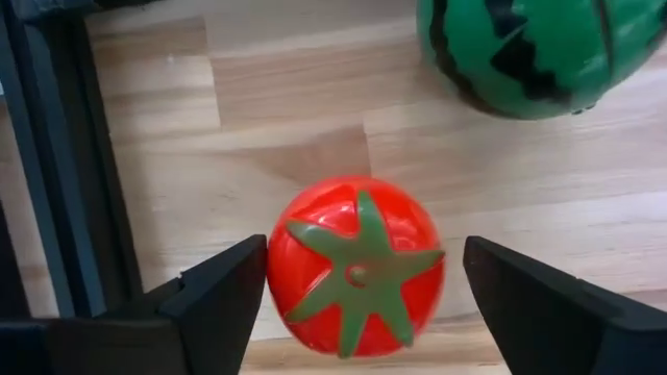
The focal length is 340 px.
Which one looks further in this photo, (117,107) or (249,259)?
(117,107)

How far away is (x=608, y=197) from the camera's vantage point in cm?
13.0

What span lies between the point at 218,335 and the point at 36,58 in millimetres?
135

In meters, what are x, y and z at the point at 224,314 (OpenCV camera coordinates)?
(-0.025, 0.027, 0.075)

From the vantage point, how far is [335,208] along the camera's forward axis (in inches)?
3.86

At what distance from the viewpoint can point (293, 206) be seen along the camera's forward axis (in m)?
0.104

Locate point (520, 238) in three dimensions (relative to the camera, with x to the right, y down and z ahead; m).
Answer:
(0.074, 0.018, 0.134)

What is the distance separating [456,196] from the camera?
0.441 ft

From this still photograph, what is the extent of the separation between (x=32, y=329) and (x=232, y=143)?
0.365 ft

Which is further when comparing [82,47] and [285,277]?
[82,47]

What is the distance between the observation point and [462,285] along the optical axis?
0.139 meters

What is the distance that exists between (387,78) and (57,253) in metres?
0.149

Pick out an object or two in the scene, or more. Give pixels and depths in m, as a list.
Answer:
- toy tomato [355, 265]: 0.095 m

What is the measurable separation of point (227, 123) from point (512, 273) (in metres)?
0.115

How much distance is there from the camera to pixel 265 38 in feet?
0.438

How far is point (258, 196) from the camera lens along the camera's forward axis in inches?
5.57

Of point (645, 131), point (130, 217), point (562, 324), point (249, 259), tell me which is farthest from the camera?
point (130, 217)

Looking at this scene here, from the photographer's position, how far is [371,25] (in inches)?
5.10
